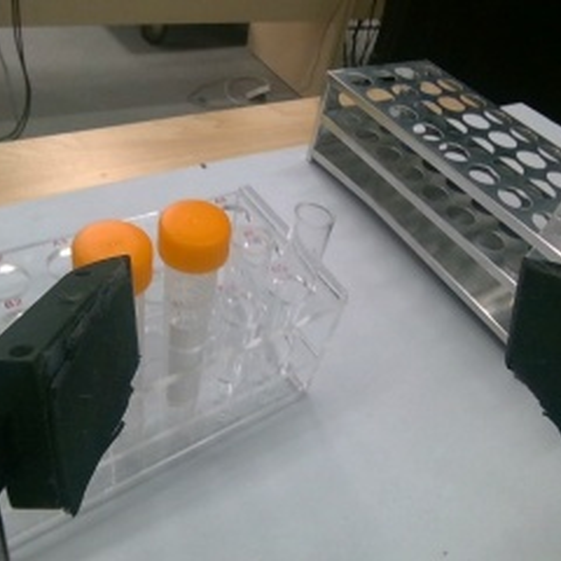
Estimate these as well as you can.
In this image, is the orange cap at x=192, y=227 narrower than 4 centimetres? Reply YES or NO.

YES.

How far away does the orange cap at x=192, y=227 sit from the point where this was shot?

I'd estimate 14.2 centimetres.

